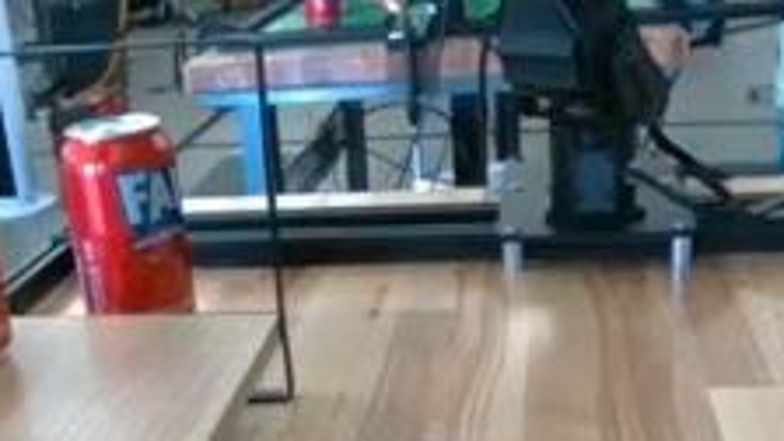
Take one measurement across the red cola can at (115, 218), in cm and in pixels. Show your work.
True span ≈ 6.2 cm
Endpoints: (73, 226), (180, 208)
Span in the image = √((180 − 73)² + (226 − 208)²) = 109 px
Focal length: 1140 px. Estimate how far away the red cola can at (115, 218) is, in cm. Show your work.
Depth = focal length × true span ÷ span in the image = 1140 × 6.2 ÷ 109 = 64.8 cm
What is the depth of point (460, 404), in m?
0.56
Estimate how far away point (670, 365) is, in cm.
57.9
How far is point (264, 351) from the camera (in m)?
0.53
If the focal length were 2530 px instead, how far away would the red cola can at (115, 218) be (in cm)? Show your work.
Depth = focal length × true span ÷ span in the image = 2530 × 6.2 ÷ 109 = 143.9 cm
